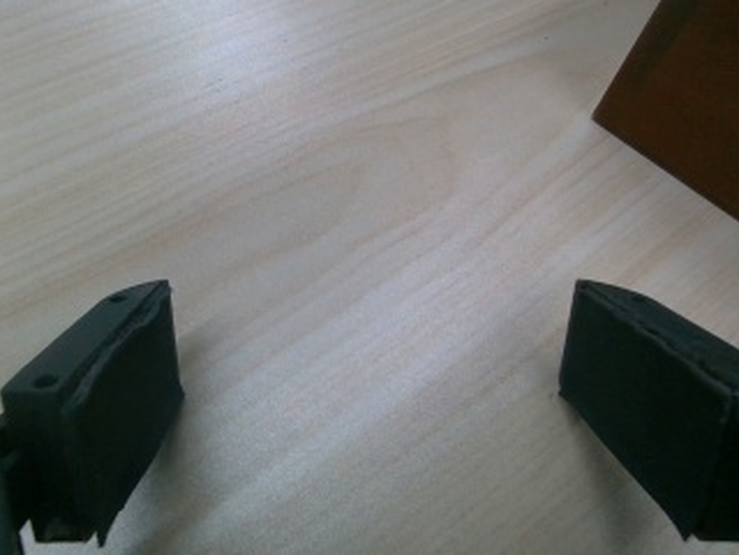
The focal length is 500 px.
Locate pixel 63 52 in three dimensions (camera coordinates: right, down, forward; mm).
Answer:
(-95, -70, 147)

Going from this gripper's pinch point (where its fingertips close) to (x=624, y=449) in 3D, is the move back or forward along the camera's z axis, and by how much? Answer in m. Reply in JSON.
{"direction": "back", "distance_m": 0.034}

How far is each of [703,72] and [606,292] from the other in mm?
67

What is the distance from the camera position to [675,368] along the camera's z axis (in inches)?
2.72

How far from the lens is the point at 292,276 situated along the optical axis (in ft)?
0.377

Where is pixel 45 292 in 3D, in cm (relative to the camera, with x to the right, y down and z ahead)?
(-7.4, 0.3, 10.8)

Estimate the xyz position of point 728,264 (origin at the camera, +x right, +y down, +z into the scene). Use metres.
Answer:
(0.084, -0.003, 0.125)

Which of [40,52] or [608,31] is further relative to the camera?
[608,31]

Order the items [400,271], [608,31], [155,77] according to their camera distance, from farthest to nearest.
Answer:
[608,31]
[155,77]
[400,271]

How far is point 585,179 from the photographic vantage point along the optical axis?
0.135m

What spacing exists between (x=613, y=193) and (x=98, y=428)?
12.7 cm

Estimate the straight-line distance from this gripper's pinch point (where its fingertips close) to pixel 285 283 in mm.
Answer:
19

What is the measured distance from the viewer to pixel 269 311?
0.110 meters

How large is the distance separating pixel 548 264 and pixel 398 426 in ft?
0.174

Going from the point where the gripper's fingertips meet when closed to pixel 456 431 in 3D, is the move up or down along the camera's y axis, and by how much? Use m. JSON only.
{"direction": "down", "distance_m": 0.023}

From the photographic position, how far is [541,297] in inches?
4.62

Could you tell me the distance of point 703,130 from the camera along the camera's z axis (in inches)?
4.92

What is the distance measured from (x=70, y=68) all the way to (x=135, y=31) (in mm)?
24

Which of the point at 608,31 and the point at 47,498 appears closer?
the point at 47,498

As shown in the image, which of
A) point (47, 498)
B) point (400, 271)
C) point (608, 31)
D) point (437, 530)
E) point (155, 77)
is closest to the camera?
point (47, 498)

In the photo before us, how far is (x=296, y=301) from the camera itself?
11.2 cm

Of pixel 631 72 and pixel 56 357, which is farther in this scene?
pixel 631 72

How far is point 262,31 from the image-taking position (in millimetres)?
156

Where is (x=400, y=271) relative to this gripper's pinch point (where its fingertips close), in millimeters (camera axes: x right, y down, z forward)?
(8, -9, 4)

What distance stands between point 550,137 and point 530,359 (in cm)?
6.6

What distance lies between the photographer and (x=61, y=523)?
5.8 centimetres

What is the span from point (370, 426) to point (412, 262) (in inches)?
1.55
